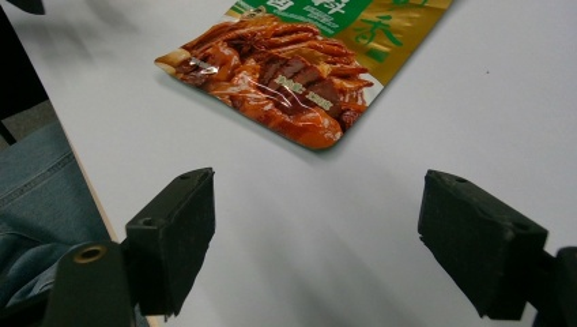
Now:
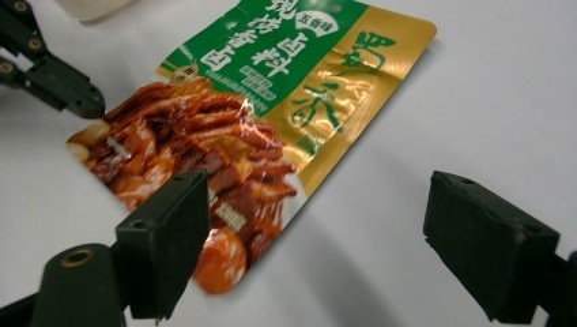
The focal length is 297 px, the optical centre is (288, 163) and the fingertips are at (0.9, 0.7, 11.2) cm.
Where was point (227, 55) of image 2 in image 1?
[289, 0]
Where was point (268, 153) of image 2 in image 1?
[342, 59]
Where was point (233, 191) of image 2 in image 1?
[318, 83]
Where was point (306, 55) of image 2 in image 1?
[358, 0]
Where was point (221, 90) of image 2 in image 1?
[290, 22]
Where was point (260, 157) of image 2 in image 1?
[336, 62]
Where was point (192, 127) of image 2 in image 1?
[270, 45]
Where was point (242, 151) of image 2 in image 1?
[320, 58]
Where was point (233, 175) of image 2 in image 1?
[316, 72]
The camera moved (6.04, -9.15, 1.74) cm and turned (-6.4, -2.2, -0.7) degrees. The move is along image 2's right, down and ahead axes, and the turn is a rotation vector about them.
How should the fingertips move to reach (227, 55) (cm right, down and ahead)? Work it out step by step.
In image 1: (289, 0)
Lens distortion: small
With the camera's turn undone = (289, 0) rotated by (6.4, 2.2, 0.7) degrees = (303, -46)
Disparity in y = -46 − 55 = -101 px
Pixels from centre = -46 − 163 = -209 px
Depth = (focal length × move down − pixels from centre × move ahead) ÷ disparity = (297 × (-9.15) − (-209) × 1.74) ÷ (-101) = (-2717.55 − (-363.66)) ÷ (-101) = -2353.89 ÷ (-101) = 23.3 cm
Right of the camera = (x − centre x) × depth ÷ focal length = (227 − 288) × 23.3 ÷ 297 = -4.8 cm
Down from the camera = (y − centre y) × depth ÷ focal length = (55 − 163) × 23.3 ÷ 297 = -8.5 cm
Offset = (right, down, depth) − fingertips = (-4.8, -8.5, 23.3) − (0.9, 0.7, 11.2) = (-5.7, -9.2, 12.1) cm
Would closing now pinch that exact spot? no
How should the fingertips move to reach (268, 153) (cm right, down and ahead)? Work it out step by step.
In image 1: (342, 59)
Lens distortion: small
With the camera's turn undone = (342, 59) rotated by (6.4, 2.2, 0.7) degrees = (358, 20)
Disparity in y = 20 − 153 = -133 px
Pixels from centre = 20 − 163 = -143 px
Depth = (focal length × move down − pixels from centre × move ahead) ÷ disparity = (297 × (-9.15) − (-143) × 1.74) ÷ (-133) = (-2717.55 − (-248.82)) ÷ (-133) = -2468.73 ÷ (-133) = 18.6 cm
Right of the camera = (x − centre x) × depth ÷ focal length = (268 − 288) × 18.6 ÷ 297 = -1.3 cm
Down from the camera = (y − centre y) × depth ÷ focal length = (153 − 163) × 18.6 ÷ 297 = -0.6 cm
Offset = (right, down, depth) − fingertips = (-1.3, -0.6, 18.6) − (0.9, 0.7, 11.2) = (-2.2, -1.3, 7.4) cm
Would closing now pinch that exact spot? no
